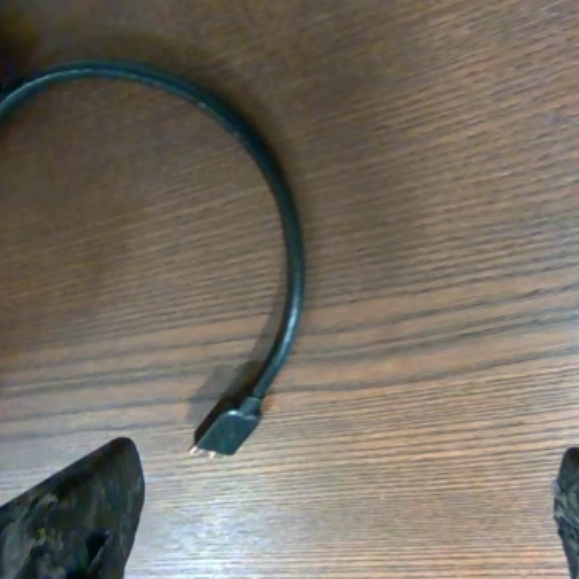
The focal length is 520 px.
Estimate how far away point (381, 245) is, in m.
0.155
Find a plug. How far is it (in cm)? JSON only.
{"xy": [230, 423], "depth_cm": 17.9}
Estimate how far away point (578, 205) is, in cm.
13.8
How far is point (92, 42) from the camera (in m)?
0.160
